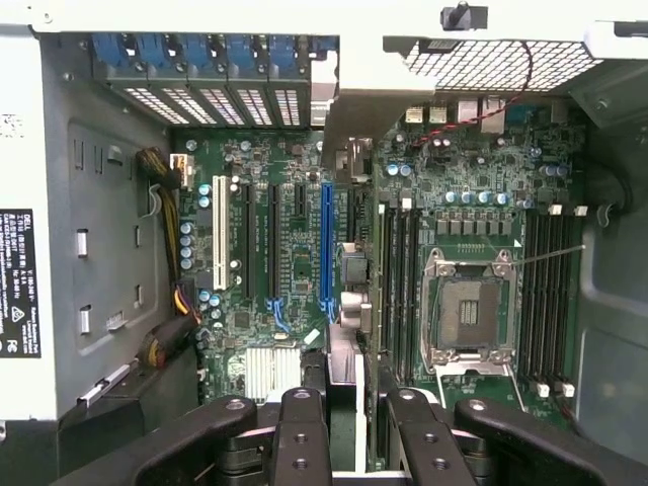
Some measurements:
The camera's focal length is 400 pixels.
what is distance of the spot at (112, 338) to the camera Roughly 22.3 cm.
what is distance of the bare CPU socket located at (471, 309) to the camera Roughly 32.1 cm.
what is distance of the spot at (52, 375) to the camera Roughly 17.2 cm.
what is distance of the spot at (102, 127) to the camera Roughly 21.0 cm.
